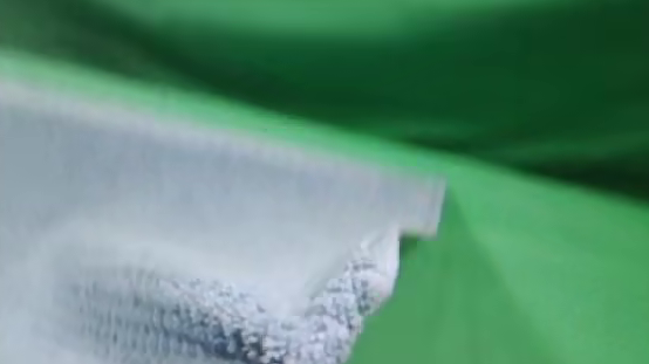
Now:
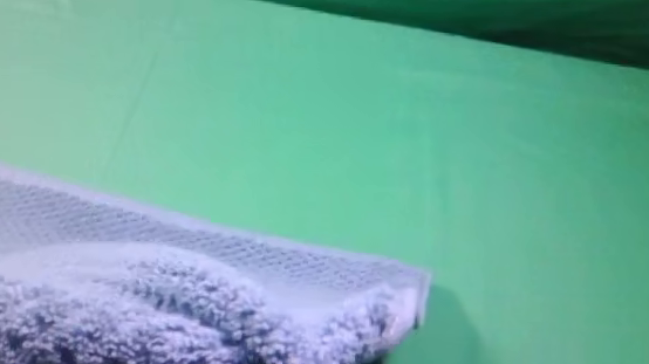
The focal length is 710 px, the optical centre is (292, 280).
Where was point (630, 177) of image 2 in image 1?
out of view
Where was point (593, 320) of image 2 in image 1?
out of view
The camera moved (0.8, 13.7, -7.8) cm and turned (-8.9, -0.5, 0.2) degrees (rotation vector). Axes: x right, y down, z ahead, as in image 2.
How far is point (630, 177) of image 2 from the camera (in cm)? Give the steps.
In image 1: out of view, so can't triangulate
Depth ≈ 52.0 cm
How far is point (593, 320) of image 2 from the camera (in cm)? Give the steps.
In image 1: out of view, so can't triangulate
Depth ≈ 47.1 cm
